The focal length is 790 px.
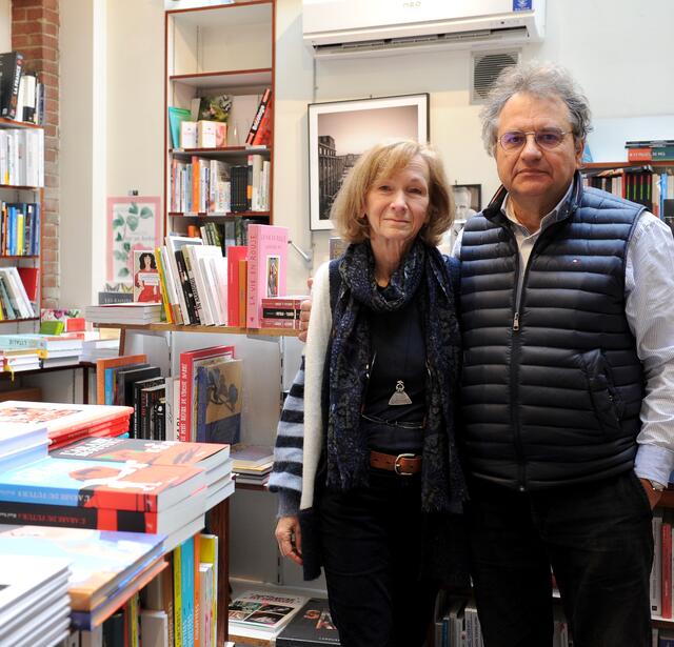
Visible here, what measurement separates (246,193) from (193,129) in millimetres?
539

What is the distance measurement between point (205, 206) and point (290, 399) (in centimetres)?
323

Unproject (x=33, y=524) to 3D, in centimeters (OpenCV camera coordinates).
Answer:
(-40, 26, 104)

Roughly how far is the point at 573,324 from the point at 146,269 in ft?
6.32

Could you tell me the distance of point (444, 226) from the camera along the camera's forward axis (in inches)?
69.1

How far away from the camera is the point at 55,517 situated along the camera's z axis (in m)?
1.04

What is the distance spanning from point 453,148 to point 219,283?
6.62 feet

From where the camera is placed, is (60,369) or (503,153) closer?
(503,153)

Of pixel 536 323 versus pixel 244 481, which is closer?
pixel 536 323

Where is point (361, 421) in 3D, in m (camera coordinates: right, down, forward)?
(0.05, 0.20, 1.62)

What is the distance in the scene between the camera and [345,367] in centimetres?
163

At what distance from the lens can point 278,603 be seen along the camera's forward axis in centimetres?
282

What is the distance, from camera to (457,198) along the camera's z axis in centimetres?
429

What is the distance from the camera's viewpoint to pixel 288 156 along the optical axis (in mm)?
4617

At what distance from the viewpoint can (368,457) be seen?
160 cm

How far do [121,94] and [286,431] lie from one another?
3.91 m

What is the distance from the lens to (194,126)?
191 inches

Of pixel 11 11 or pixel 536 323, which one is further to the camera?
pixel 11 11

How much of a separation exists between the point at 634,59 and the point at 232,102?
93.0 inches

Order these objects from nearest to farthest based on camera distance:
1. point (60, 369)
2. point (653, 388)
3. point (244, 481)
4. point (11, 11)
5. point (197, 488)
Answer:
point (197, 488) → point (653, 388) → point (244, 481) → point (60, 369) → point (11, 11)

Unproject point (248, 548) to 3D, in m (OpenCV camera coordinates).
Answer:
(-0.34, 0.87, 3.05)

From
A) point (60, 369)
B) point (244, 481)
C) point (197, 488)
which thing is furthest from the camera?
point (60, 369)

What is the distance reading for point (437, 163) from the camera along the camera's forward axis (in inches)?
67.9
